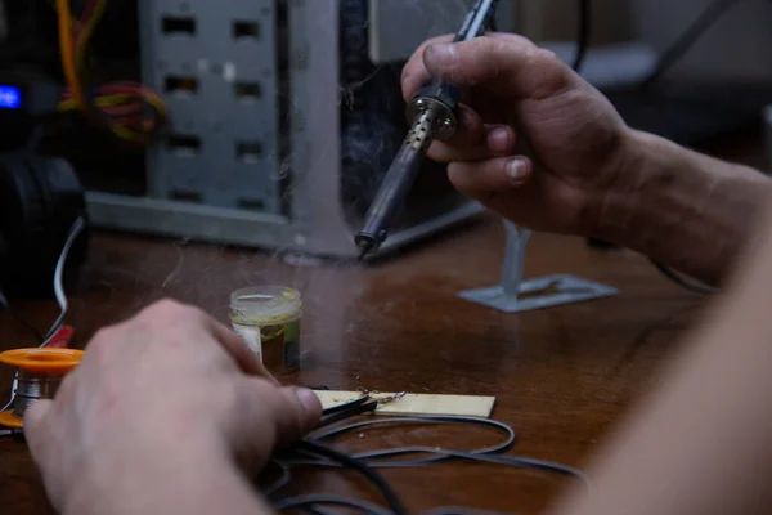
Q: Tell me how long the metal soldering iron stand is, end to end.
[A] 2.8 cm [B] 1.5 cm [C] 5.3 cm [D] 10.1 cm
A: D
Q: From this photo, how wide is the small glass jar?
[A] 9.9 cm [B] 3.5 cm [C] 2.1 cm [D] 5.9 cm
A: B
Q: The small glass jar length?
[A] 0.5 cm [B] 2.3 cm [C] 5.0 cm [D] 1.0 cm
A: C
